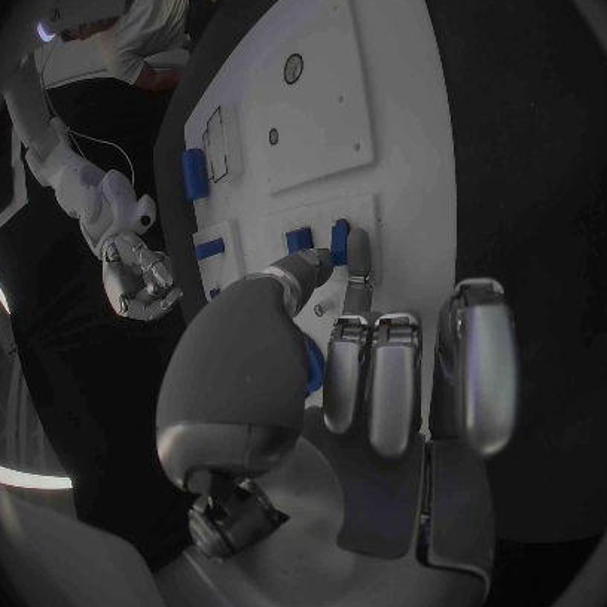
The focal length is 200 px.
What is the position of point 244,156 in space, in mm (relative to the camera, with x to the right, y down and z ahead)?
(-69, -132, 203)

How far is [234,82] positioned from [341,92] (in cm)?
16.3

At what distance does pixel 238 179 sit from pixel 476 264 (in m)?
0.245

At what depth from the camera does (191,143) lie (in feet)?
0.943

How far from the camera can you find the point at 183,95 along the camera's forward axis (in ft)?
0.960

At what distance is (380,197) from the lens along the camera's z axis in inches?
4.92

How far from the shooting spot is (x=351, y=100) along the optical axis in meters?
0.107

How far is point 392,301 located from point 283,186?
0.395 feet

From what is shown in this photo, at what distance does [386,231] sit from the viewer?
0.425 feet

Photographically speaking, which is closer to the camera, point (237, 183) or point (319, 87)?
point (319, 87)

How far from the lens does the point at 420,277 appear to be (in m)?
0.123

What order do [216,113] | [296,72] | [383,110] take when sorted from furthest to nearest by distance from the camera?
1. [216,113]
2. [296,72]
3. [383,110]

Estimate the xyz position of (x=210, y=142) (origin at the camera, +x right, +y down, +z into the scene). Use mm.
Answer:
(-124, -165, 216)

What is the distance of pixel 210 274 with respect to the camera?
0.321 meters

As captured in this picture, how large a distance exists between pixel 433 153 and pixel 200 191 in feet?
0.991

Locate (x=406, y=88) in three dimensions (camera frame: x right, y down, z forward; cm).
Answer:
(6.3, -10.8, 8.8)

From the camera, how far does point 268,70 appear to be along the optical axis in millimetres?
139

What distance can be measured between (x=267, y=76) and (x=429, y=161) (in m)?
0.159

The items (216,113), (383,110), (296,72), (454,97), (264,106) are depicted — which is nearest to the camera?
(454,97)

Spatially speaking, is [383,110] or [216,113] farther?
[216,113]

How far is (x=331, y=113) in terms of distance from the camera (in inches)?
4.70

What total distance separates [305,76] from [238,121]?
10.9cm

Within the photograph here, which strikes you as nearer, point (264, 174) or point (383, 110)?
point (383, 110)
